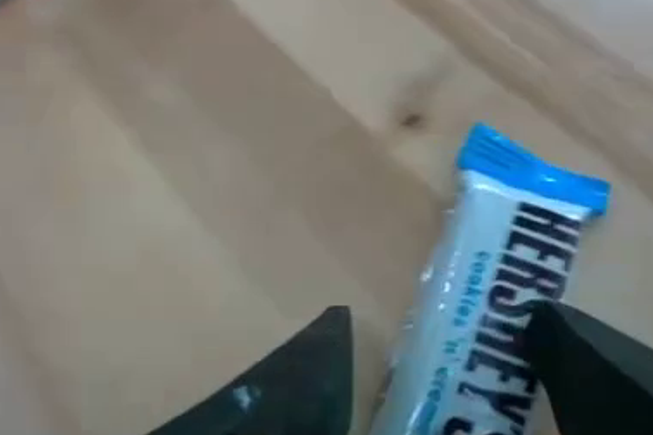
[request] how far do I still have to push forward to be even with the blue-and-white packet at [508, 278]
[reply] approximately 0.008 meters
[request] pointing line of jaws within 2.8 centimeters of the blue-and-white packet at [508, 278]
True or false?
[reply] true
